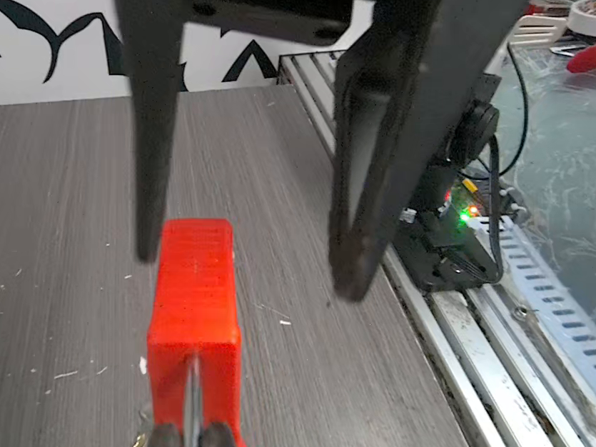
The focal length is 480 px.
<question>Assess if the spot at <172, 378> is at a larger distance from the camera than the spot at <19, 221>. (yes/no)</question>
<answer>No.</answer>
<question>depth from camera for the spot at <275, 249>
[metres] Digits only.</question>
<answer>0.450</answer>
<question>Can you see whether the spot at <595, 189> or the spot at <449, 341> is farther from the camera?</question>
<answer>spot at <595, 189></answer>
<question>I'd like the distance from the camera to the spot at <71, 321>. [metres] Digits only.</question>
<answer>0.361</answer>
